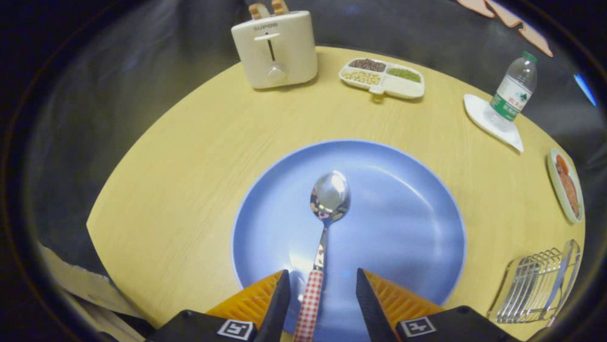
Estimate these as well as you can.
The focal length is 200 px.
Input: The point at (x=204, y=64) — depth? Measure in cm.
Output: 59.2 cm
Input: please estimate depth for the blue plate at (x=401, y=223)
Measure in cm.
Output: 16.5 cm
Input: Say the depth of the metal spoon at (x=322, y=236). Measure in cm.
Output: 16.6 cm
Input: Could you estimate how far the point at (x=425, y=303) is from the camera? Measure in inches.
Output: 2.7 in
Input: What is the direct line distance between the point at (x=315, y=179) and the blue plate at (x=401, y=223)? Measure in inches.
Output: 3.9 in
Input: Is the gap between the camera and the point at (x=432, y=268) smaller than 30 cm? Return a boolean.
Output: true
